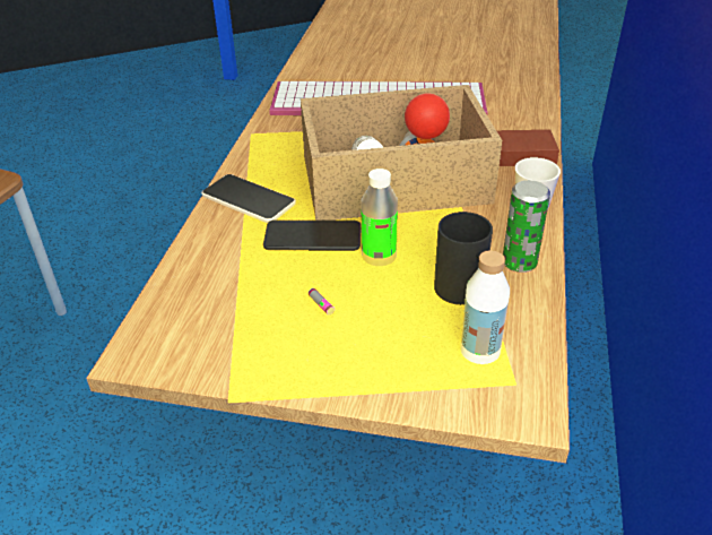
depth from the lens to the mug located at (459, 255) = 1.00 meters
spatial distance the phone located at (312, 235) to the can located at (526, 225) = 0.33 meters
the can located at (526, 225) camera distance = 1.05 meters
